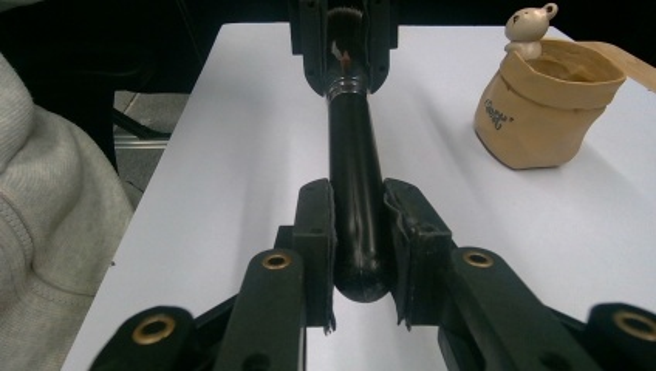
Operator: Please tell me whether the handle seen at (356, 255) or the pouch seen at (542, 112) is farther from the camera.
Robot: pouch
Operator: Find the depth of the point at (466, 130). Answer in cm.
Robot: 30.4
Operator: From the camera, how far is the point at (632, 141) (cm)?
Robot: 30.0
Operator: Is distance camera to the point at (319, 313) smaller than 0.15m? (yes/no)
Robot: Yes.
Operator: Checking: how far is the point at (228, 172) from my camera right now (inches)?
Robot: 10.1
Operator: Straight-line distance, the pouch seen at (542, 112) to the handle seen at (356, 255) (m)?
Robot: 0.216
